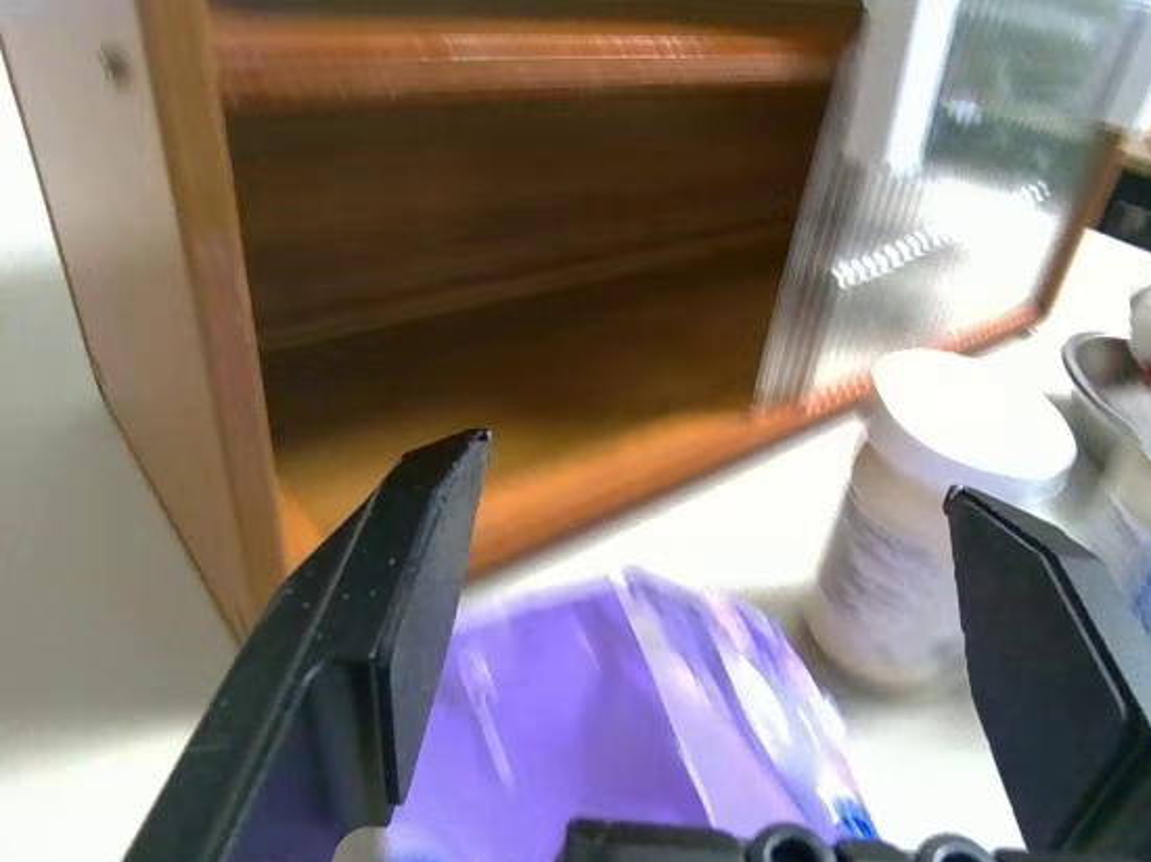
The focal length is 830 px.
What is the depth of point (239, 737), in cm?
6.4
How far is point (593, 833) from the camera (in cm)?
6.0
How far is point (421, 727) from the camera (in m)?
0.085
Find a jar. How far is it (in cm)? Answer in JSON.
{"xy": [951, 423], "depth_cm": 22.7}
